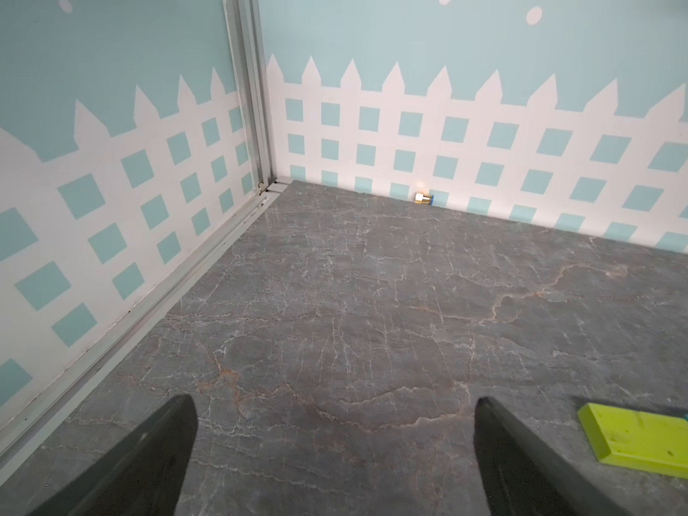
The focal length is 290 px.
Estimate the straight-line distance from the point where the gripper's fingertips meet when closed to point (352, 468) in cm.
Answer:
11.2

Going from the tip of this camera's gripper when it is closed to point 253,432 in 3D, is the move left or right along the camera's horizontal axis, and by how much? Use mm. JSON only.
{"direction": "left", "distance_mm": 57}

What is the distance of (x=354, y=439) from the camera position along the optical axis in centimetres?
19.3

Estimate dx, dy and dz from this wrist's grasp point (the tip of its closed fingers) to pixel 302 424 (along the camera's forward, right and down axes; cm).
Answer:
(10.1, -2.5, 5.8)

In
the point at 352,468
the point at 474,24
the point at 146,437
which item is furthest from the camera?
the point at 474,24

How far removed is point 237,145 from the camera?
1.371 feet

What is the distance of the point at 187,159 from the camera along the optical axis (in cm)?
33.7

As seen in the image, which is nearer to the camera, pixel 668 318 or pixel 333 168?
pixel 668 318

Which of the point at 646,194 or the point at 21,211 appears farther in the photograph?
the point at 646,194

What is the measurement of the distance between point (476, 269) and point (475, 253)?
29 mm

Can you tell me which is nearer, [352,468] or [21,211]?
[352,468]

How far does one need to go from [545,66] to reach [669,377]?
0.999 ft

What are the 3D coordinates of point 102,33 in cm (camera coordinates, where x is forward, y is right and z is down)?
(22.8, -20.3, -17.6)

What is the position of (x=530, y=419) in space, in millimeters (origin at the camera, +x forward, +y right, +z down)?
(209, 129, 105)

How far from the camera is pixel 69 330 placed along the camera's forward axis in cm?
25.3

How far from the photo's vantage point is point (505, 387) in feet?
0.74

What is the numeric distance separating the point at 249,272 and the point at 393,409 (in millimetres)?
185

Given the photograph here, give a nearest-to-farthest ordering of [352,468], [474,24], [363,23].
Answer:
1. [352,468]
2. [474,24]
3. [363,23]

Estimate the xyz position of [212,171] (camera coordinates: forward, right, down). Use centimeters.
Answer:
(38.2, -17.9, -11.1)

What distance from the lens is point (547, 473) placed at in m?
0.07

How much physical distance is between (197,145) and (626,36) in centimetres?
47.8

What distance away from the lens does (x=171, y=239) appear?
0.34 m

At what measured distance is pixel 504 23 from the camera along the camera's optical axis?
0.32 metres

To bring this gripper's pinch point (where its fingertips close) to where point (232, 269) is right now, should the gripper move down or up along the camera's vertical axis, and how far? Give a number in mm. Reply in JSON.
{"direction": "up", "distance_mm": 37}

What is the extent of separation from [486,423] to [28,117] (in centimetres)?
32.4

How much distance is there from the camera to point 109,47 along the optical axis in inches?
9.22

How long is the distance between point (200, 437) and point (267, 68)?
0.42m
